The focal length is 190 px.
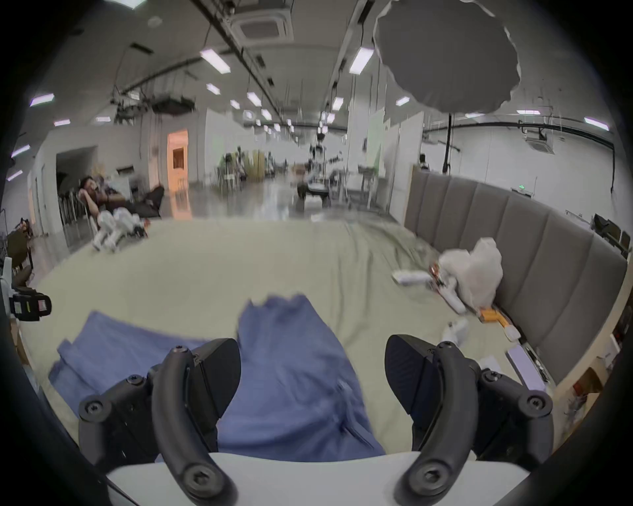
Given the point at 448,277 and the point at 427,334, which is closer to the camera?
the point at 427,334

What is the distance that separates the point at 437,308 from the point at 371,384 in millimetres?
304

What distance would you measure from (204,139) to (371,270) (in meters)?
7.296

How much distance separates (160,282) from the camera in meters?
0.423

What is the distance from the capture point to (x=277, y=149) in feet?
20.801

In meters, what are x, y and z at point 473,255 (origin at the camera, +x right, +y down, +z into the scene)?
(0.458, 0.005, 0.424)

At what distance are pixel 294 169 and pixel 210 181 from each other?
10.390 feet

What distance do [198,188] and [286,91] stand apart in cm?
498.2

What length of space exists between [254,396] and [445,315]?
0.474 metres

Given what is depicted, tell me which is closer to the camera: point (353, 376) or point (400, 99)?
point (353, 376)

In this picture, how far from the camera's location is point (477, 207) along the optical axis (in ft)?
1.650

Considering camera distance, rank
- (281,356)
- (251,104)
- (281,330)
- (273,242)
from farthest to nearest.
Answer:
(251,104), (273,242), (281,330), (281,356)

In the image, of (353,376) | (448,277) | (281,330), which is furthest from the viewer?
(448,277)

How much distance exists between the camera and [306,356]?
0.962 ft

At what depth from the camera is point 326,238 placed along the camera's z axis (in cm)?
79.7

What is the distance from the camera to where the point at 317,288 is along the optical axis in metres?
0.488

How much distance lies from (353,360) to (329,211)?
318.8cm

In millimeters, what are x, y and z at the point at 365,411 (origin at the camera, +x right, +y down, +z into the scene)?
(73, 238, 211)

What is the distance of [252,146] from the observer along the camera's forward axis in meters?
6.172

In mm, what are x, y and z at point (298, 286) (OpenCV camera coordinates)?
(-48, 86, 492)

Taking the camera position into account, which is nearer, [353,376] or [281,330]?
[353,376]

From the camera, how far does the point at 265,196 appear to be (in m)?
4.336

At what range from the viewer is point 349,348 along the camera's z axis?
1.065 feet
